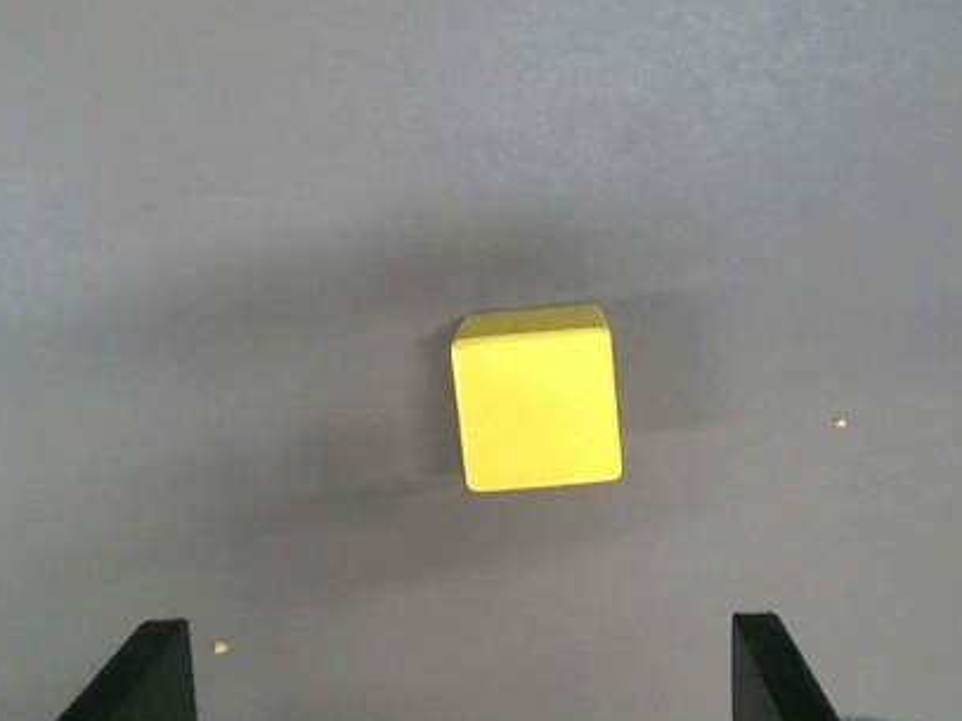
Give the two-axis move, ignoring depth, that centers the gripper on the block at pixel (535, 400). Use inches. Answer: right 0.6, then up 0.6
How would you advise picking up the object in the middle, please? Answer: Close the gripper evenly on two opposite sides, then lift it straight up.
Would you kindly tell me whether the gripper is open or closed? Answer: The gripper is open, with its two fingers spread wide apart.
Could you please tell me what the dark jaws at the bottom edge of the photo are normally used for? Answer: Gripping and picking up objects
